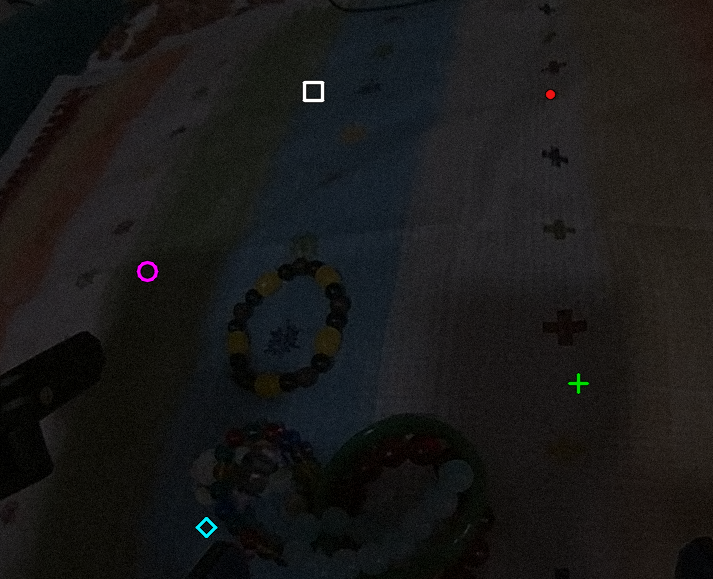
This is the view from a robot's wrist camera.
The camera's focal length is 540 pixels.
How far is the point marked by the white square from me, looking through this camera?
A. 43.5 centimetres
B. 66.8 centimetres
A.
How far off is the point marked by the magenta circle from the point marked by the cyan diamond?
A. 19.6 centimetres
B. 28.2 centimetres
A.
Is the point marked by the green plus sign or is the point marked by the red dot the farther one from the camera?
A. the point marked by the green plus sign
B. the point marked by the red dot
B.
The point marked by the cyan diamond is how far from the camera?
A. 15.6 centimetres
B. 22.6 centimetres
B.
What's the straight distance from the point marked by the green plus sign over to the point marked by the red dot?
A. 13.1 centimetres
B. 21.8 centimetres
B.
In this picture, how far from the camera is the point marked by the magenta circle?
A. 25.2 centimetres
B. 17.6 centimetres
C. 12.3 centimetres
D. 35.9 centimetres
D.
